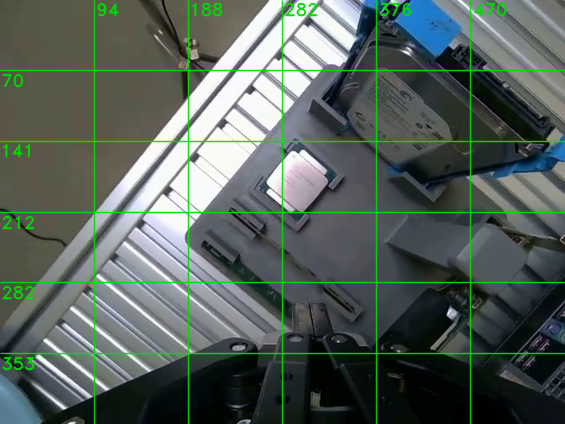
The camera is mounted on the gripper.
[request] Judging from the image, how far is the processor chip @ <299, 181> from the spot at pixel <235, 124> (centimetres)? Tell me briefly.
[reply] Straight line: 8 centimeters.
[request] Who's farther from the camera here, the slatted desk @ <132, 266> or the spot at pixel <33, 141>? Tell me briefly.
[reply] Looks like the spot at pixel <33, 141>.
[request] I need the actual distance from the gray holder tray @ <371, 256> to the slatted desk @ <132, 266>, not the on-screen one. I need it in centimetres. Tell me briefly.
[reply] ~22 centimeters
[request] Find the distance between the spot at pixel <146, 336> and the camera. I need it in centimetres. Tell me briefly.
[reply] 33 centimeters, roughly.
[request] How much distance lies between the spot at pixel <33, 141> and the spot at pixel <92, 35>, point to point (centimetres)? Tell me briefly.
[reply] That's roughly 42 centimeters.
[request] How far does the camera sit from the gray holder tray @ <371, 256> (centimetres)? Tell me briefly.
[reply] Depth: 31 centimeters.
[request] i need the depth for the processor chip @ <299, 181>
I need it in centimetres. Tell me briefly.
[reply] Close to 30 centimeters.
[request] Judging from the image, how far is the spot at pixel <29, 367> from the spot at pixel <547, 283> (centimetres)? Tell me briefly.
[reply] The distance is about 49 centimeters.
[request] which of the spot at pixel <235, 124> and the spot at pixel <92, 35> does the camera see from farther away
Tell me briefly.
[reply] That's the spot at pixel <92, 35>.
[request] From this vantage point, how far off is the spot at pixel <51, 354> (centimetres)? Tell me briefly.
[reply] Around 33 centimeters.
